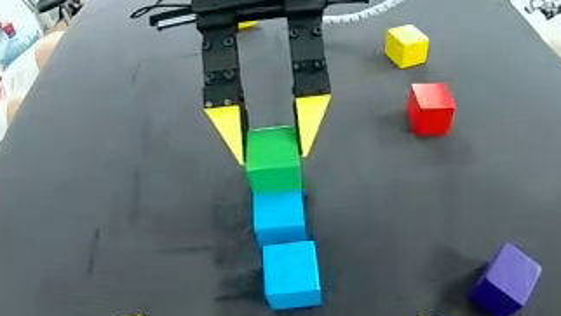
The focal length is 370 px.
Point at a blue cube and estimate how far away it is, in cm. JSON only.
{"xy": [291, 281], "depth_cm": 19.5}
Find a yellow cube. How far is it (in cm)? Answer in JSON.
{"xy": [408, 46], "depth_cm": 30.8}
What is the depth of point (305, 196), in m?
0.262
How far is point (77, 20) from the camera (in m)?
0.517
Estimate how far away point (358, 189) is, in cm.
26.0
